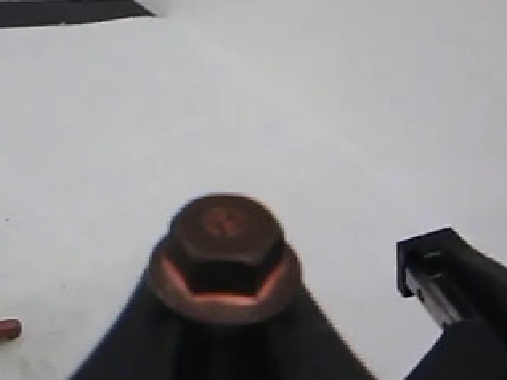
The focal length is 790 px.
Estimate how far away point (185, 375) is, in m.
0.104
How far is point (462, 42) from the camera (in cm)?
71.9
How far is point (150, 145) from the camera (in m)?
0.654
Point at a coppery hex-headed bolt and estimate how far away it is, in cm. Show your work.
Pixel: (222, 266)
Endpoints: (169, 228), (290, 301)
Apparent span = √((290 - 169)² + (301 - 228)²) = 141 px
Actual span ≈ 1.8 cm
Depth = focal length × actual span / apparent span = 790 × 1.8 / 141 = 10.1 cm
